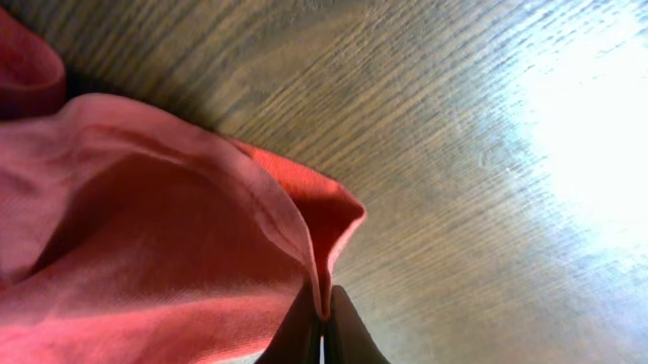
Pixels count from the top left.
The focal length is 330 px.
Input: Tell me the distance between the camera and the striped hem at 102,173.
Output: This image doesn't seem to have a striped hem in it.
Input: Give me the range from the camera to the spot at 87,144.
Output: Looks like 3.7 inches.
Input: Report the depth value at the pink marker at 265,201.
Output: I don't see the pink marker anywhere in the frame.
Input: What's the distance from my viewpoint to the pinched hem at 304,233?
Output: The depth is 4.2 inches.
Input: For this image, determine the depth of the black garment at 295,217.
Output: I can't see the black garment here.
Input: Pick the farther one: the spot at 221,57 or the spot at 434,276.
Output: the spot at 434,276
